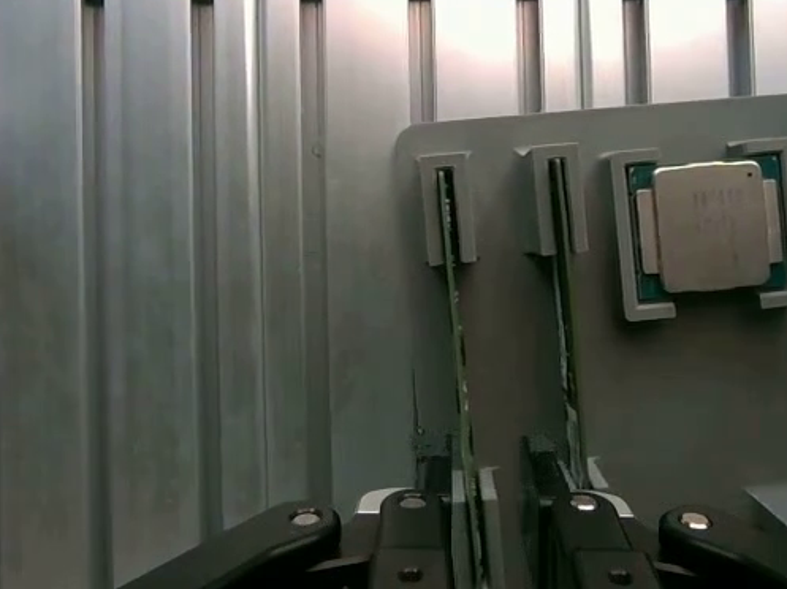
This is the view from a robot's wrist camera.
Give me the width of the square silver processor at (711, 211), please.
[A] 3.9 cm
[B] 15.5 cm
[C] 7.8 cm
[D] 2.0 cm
[A] 3.9 cm
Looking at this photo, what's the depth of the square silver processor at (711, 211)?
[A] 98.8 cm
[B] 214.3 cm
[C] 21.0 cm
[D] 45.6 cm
[C] 21.0 cm
